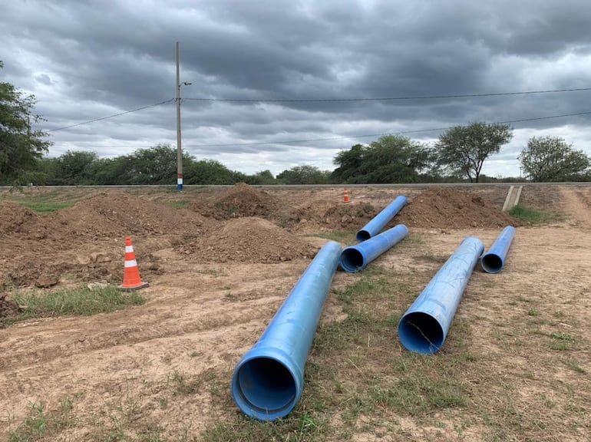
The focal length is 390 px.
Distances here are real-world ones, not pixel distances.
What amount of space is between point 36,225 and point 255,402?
896cm

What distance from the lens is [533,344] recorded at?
392 cm

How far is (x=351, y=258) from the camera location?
759 centimetres

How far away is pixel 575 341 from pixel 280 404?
3.20 meters

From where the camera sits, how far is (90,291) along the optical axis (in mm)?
5750

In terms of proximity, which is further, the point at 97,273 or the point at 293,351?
the point at 97,273

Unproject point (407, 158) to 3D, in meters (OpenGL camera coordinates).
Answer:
(12.06, 6.76, -41.66)

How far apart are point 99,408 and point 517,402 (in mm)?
3188

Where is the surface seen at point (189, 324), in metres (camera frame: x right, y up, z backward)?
(-1.24, -1.22, -4.51)

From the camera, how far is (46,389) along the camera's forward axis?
3199 mm

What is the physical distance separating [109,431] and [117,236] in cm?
838

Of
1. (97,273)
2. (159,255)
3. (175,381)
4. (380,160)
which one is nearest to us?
(175,381)

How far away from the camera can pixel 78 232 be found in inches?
386

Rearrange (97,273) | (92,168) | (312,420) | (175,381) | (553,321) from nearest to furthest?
(312,420) < (175,381) < (553,321) < (97,273) < (92,168)

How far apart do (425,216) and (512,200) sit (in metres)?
4.89

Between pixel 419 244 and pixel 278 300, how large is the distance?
572 centimetres

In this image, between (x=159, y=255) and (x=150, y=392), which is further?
(x=159, y=255)

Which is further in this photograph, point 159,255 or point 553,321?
point 159,255

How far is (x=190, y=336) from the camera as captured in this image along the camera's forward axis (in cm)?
421

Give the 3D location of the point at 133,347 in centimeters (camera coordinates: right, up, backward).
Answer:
(-166, -129, -394)

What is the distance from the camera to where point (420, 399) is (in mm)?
2965

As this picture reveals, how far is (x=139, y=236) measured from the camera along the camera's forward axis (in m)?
10.4

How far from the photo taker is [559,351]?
12.4ft
